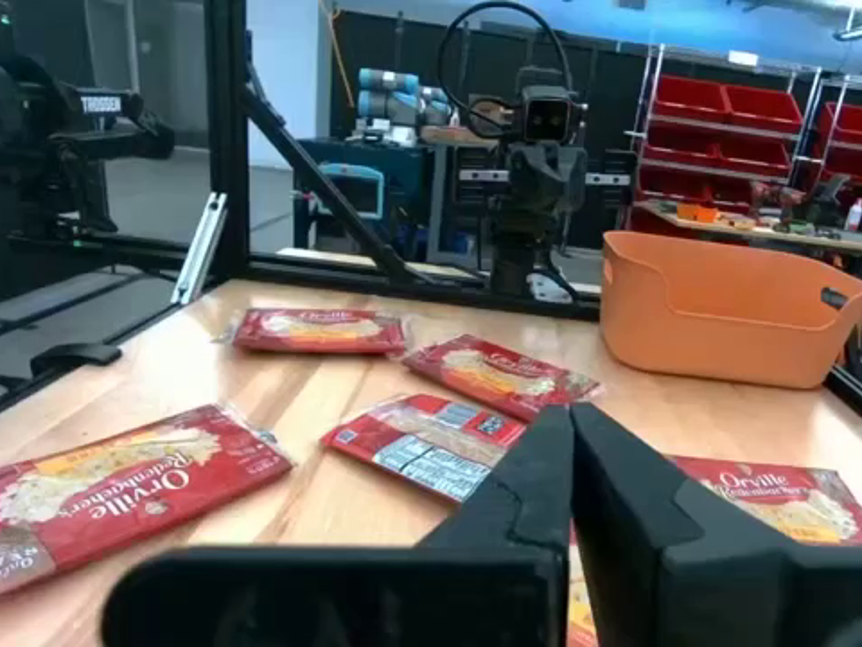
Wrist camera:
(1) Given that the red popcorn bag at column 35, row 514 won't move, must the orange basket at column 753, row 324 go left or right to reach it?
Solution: left
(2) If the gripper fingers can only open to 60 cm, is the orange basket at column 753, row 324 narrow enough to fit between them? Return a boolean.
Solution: true
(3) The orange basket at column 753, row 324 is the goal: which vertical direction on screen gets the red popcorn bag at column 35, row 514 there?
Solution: up
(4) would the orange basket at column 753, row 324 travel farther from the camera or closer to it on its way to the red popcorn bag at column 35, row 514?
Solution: closer
